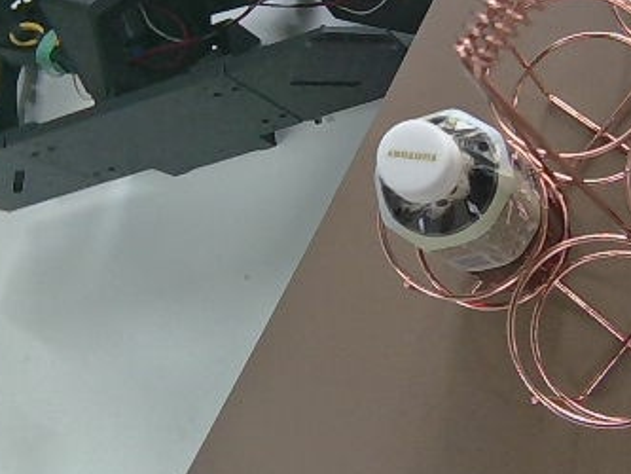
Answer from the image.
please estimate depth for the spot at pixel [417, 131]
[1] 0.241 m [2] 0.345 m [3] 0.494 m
2
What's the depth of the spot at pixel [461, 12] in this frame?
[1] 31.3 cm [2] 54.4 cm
2
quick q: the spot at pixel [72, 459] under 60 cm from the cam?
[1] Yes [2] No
2
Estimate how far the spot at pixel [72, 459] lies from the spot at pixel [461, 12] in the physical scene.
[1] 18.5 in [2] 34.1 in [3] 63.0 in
1
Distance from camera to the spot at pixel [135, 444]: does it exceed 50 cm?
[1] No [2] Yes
2
